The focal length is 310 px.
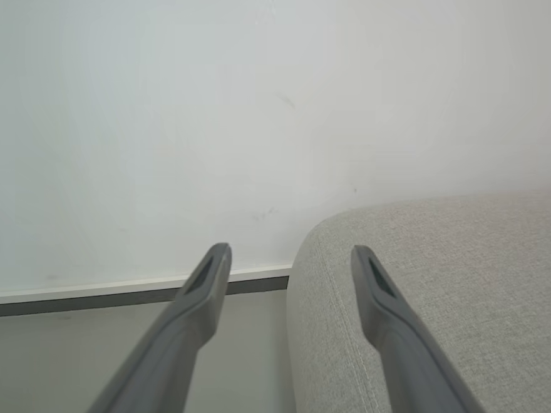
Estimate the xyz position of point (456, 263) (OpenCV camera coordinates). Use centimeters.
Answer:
(16.3, 5.1, 26.1)

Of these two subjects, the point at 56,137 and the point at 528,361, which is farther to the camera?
the point at 56,137

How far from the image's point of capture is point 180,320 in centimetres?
7.5

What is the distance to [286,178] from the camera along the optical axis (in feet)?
2.037

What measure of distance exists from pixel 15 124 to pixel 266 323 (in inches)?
23.37

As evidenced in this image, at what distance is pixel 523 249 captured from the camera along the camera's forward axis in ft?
0.847

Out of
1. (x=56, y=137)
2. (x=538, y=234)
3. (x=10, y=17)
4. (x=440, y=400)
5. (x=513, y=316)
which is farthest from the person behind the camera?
(x=56, y=137)

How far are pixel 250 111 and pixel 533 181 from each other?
64.7 centimetres

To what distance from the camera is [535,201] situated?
333 millimetres

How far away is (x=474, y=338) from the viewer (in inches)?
7.71

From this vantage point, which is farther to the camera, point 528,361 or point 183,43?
point 183,43

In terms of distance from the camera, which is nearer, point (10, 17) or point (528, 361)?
point (528, 361)

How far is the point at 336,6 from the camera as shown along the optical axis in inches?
19.47

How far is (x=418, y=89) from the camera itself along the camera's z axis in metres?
0.558

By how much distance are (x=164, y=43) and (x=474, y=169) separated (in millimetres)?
640

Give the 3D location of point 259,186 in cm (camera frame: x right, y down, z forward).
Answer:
(-3.3, -4.0, 62.5)

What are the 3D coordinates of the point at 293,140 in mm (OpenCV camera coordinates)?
(33, -124, 588)

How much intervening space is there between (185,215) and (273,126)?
0.846 feet

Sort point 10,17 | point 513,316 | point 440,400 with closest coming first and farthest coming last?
point 440,400 < point 513,316 < point 10,17

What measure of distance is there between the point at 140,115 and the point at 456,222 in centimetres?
51.7

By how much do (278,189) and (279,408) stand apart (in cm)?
40.7

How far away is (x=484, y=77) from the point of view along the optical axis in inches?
21.70

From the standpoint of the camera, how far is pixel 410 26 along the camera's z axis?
51.0 cm
